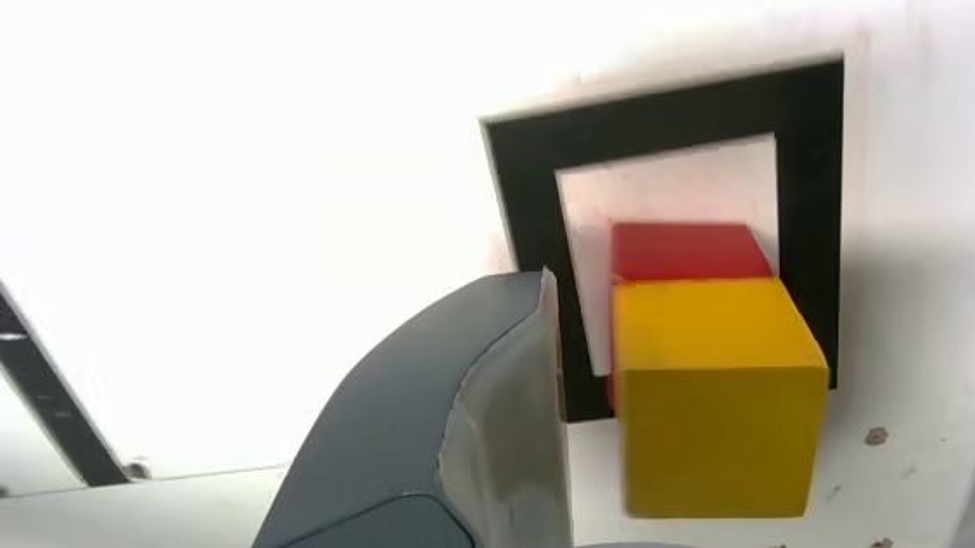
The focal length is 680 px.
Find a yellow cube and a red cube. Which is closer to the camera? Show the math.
Yellow cube: pixel (716, 393), depth ≈ 13.5 cm
Red cube: pixel (687, 251), depth ≈ 18.2 cm
Depths: 13.5 < 18.2
Closer: yellow cube
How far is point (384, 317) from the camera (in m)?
0.221
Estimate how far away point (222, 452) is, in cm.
25.3
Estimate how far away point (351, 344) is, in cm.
22.7
